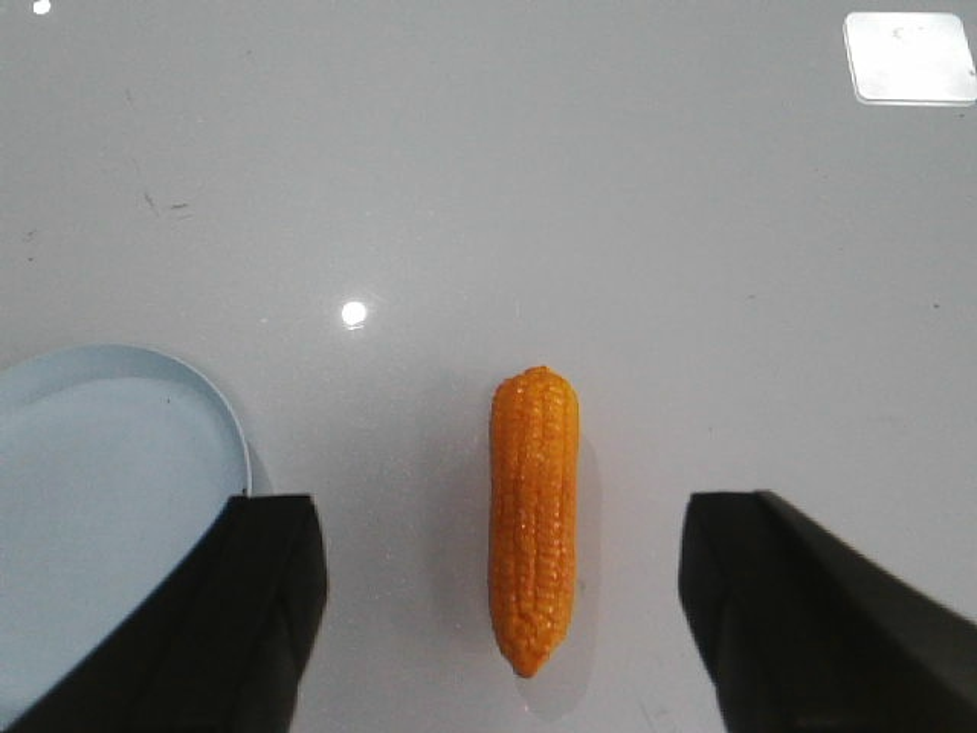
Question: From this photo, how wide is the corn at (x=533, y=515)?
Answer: Around 0.038 m across.

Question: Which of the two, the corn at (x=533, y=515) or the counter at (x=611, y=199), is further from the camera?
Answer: The counter is the farther one.

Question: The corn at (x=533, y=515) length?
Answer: Best guess, 0.138 m.

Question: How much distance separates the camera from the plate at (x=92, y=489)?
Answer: Its depth is about 0.392 m.

